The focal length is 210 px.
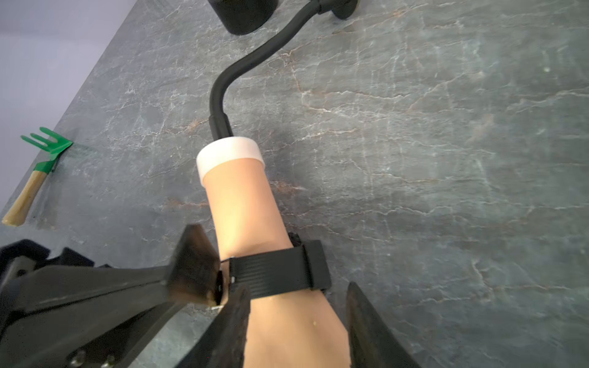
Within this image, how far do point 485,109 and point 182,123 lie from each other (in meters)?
0.328

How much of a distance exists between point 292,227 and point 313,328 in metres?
0.078

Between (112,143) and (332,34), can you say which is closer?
(332,34)

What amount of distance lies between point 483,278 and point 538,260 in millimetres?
30

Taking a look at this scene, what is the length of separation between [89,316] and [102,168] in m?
0.311

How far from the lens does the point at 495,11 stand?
0.178 m

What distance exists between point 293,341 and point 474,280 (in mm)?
115

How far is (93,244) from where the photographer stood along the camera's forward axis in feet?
0.875

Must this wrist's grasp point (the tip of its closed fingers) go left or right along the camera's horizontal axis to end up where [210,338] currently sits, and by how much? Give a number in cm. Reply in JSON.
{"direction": "left", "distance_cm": 2.7}

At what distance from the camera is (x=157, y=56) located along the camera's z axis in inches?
14.88

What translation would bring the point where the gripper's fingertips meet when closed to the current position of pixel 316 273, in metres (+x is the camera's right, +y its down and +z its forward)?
(0.012, 0.001, 0.025)

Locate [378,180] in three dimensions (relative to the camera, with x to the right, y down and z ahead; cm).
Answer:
(6.7, 0.1, 16.7)

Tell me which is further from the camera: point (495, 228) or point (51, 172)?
point (51, 172)

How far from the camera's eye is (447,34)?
18.7cm

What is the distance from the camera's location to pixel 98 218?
0.924 ft

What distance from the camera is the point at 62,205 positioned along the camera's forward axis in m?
0.325

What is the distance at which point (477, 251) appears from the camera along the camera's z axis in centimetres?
13.1

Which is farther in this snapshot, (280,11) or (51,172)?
(51,172)

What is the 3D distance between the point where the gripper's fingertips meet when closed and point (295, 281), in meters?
0.022

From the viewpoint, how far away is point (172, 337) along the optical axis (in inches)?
7.28

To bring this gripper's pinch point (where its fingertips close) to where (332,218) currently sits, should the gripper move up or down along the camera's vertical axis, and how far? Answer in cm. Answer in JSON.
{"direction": "up", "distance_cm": 2.1}

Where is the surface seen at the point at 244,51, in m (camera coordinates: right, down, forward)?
(-0.072, -0.166, 0.287)

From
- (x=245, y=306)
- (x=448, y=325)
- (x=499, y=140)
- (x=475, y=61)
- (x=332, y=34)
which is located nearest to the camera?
(x=245, y=306)

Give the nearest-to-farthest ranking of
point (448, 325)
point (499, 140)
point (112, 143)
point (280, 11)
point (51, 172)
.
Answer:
point (448, 325) → point (499, 140) → point (280, 11) → point (112, 143) → point (51, 172)

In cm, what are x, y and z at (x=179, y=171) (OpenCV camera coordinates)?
(-14.4, -0.9, 25.4)

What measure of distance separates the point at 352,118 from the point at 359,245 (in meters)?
0.106

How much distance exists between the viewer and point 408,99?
0.180 m
